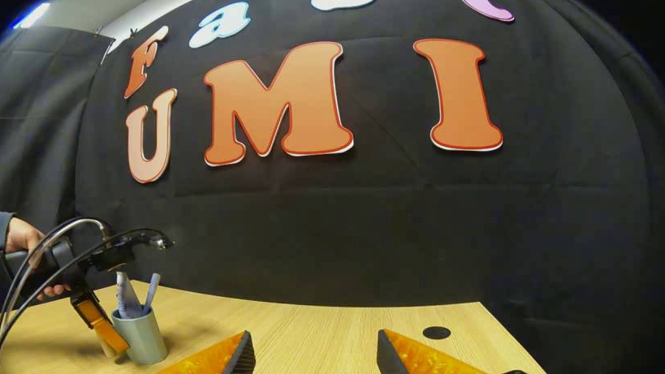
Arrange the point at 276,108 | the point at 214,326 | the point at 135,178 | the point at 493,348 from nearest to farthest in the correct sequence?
1. the point at 493,348
2. the point at 214,326
3. the point at 276,108
4. the point at 135,178

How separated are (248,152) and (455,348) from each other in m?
0.638

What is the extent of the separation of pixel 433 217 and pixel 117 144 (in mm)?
1077

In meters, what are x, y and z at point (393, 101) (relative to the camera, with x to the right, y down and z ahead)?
(0.128, -0.206, 0.509)

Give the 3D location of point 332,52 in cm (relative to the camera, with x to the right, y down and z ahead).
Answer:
(0.8, -36.0, 53.5)

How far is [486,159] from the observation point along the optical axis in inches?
18.37

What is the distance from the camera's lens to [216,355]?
0.318ft

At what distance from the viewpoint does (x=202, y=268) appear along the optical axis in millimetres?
648

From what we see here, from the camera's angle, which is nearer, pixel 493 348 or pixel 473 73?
pixel 493 348

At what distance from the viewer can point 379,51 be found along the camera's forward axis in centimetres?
51.0

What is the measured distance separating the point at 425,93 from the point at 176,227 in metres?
0.764

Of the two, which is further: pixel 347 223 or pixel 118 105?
pixel 118 105

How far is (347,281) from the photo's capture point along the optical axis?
55.0 cm

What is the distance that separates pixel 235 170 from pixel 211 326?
1.380 ft

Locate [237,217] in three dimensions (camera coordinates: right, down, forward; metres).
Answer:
(-0.235, 0.081, 0.612)

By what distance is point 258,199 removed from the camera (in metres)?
0.596

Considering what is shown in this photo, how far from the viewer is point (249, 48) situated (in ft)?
1.940

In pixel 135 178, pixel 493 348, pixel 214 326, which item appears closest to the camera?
pixel 493 348

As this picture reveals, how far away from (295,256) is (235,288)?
22.6cm

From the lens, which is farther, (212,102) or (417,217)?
(212,102)

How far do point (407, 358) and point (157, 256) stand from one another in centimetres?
87.7

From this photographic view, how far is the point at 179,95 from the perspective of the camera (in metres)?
0.655

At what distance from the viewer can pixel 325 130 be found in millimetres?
546
